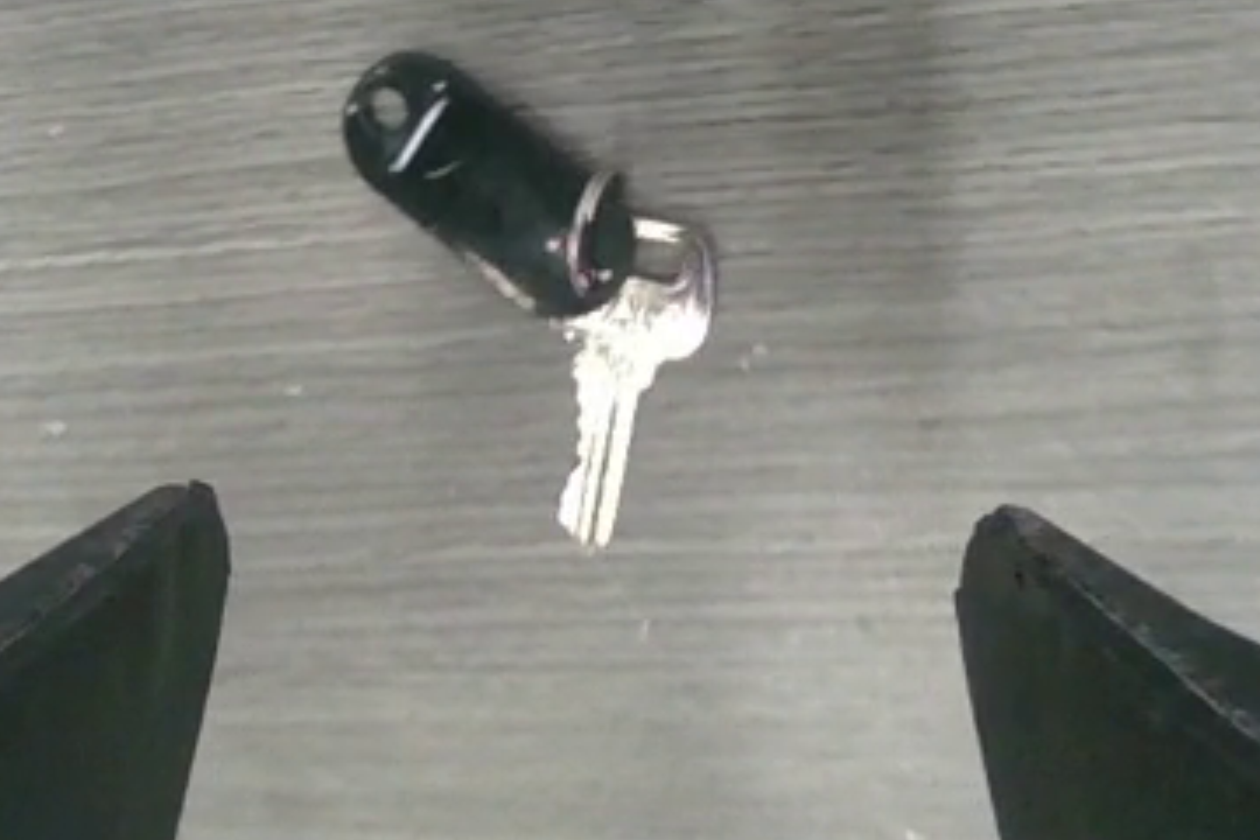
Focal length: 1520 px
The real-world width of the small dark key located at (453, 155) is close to 2.1 cm.
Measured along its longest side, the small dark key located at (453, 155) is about 4.7 cm.
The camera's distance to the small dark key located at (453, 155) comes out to 21.7 cm.
